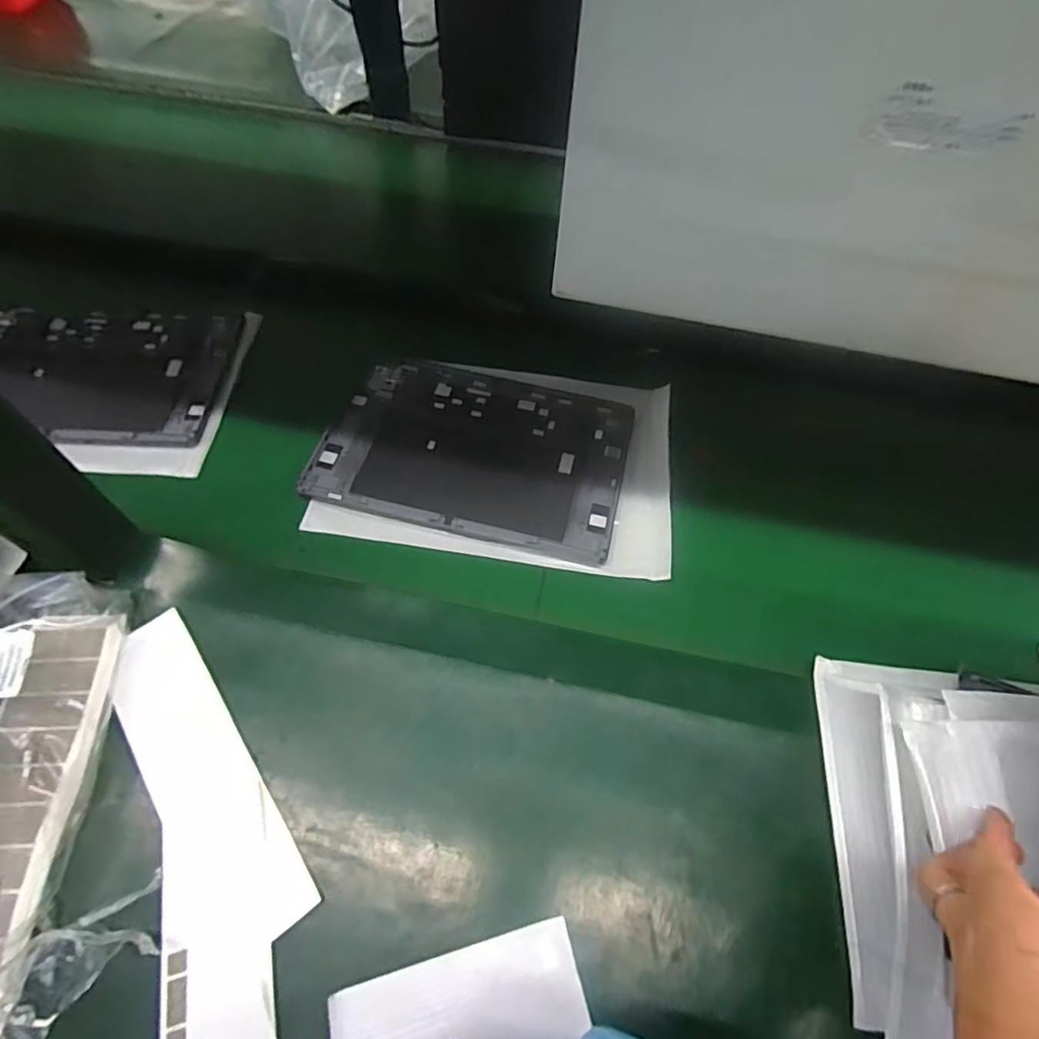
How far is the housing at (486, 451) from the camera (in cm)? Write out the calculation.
Edges: (329, 428), (621, 489)
Actual size ≈ 25.6 cm
Size in pixels = sqrt((621 - 329)^2 + (489 - 428)^2) = 298 px
Focal length ≈ 580 px
Distance = focal length * actual size / size in pixels = 580 * 25.6 / 298 = 49.8 cm
